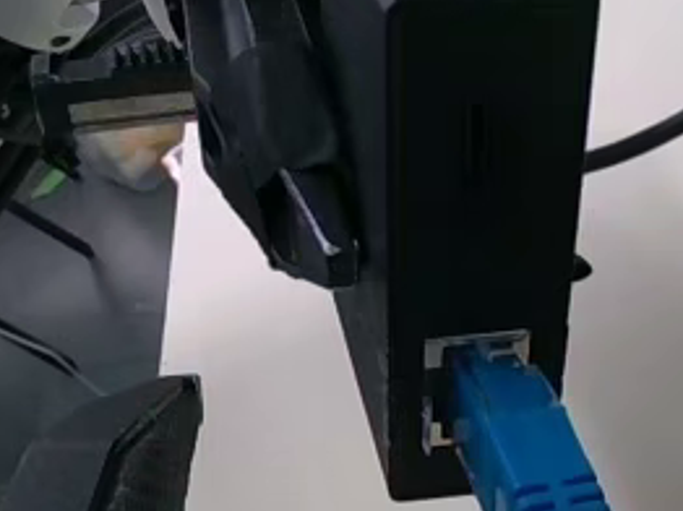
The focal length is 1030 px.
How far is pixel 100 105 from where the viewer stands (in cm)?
19.0

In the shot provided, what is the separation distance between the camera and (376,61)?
10.3 cm

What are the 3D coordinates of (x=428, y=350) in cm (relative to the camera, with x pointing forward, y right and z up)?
(11.5, 1.0, -1.1)

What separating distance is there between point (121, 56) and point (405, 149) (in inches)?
4.10

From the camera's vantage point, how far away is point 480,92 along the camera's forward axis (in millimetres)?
102

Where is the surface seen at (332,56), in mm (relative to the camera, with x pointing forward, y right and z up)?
(124, -1, 24)

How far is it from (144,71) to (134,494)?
0.126m

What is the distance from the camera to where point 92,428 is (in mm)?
84

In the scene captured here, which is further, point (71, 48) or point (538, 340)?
point (71, 48)

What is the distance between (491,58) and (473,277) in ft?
0.080

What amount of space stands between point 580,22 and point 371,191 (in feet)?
0.091

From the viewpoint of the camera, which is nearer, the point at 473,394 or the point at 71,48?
the point at 473,394

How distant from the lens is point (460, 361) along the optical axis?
115 millimetres

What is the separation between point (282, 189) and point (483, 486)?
1.68 inches

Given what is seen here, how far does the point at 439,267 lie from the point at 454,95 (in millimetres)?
19

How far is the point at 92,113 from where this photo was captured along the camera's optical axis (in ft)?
0.623

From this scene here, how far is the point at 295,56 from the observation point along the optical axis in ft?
0.424

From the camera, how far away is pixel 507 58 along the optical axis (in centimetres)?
10.1

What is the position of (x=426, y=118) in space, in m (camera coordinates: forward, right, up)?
(0.102, 0.008, 0.013)

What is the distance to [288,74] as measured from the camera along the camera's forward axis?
0.415ft
